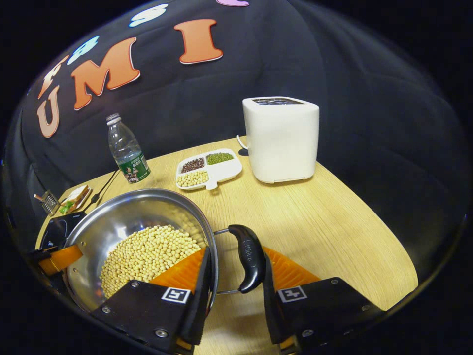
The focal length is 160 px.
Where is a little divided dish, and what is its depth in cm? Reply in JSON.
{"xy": [221, 170], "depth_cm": 34.4}
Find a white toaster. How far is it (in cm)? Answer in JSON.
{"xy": [281, 117], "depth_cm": 21.1}
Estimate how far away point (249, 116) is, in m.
0.252
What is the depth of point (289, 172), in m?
0.268
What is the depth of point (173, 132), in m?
0.575
